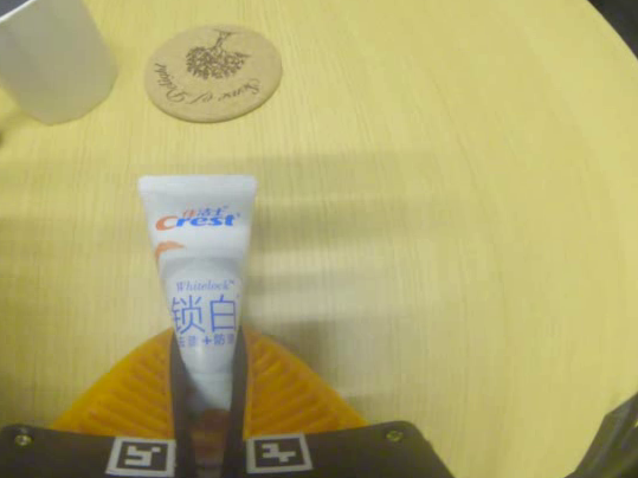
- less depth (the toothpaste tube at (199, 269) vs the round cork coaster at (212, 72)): toothpaste tube
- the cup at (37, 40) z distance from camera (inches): 5
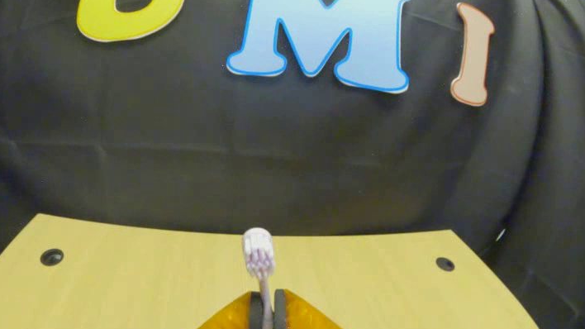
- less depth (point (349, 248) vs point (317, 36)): point (317, 36)
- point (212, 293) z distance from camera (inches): 15
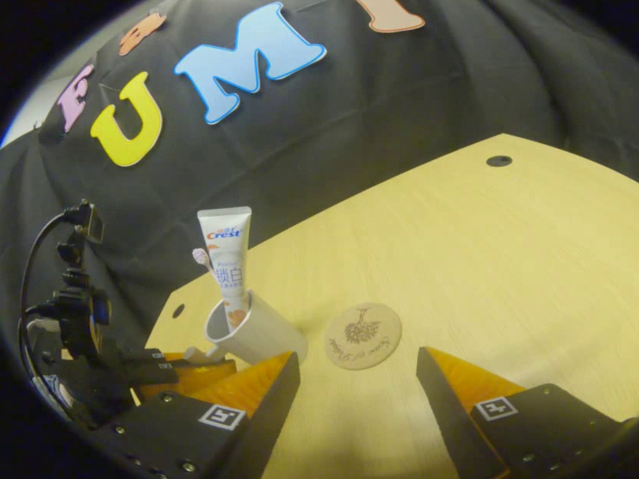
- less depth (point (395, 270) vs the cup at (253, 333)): cup at (253, 333)
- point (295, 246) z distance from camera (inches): 22
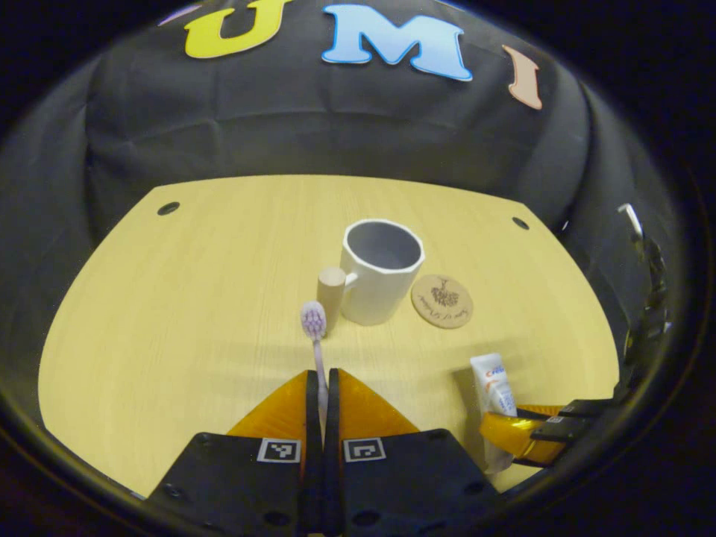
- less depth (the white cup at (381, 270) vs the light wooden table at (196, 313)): white cup
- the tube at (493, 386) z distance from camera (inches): 7
